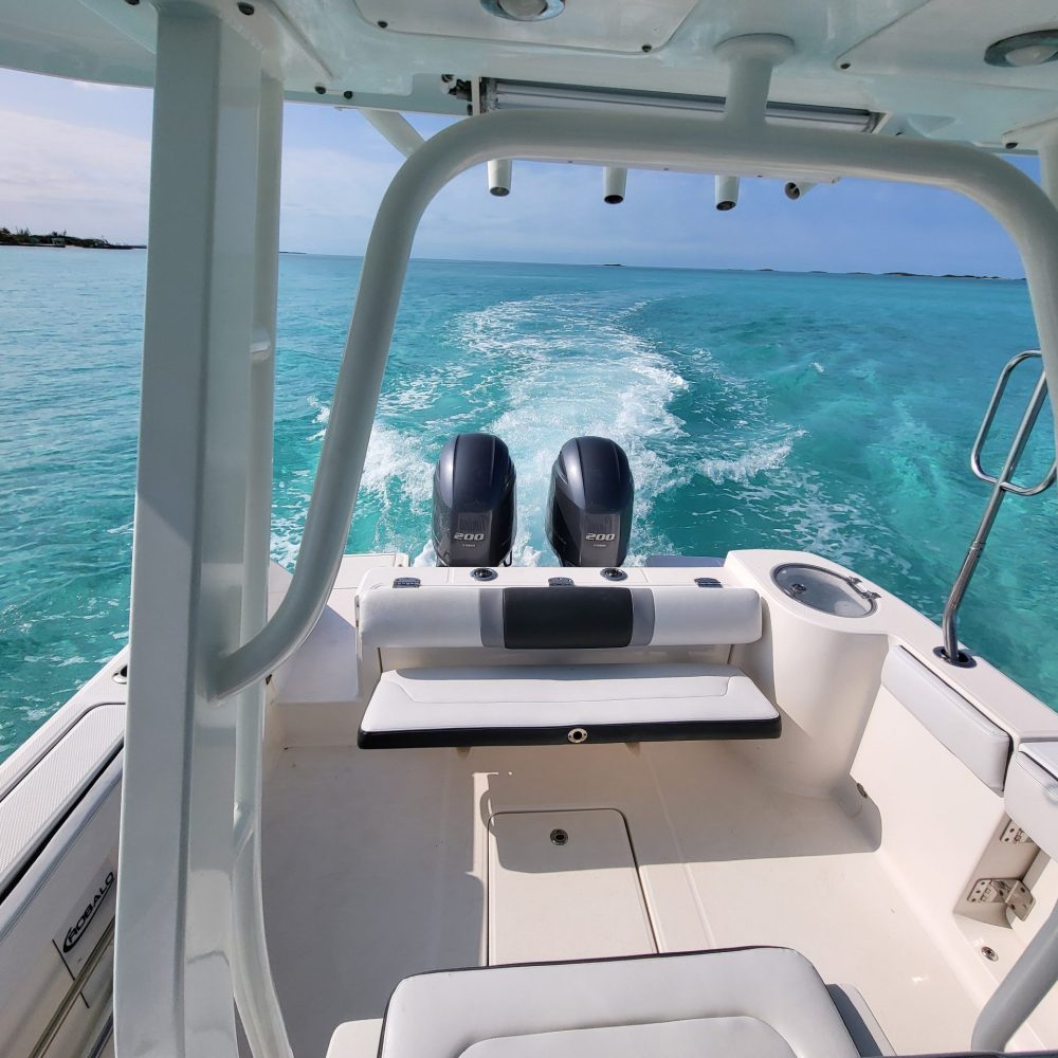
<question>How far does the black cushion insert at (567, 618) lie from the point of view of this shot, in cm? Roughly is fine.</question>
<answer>302cm</answer>
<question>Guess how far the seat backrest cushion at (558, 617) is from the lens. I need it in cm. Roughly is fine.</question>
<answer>302cm</answer>
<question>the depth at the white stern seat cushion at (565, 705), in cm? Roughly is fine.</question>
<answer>286cm</answer>
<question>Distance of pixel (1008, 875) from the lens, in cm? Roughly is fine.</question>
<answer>249cm</answer>
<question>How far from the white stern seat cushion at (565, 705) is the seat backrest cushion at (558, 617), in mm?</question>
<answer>328mm</answer>
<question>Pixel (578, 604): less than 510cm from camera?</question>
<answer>Yes</answer>
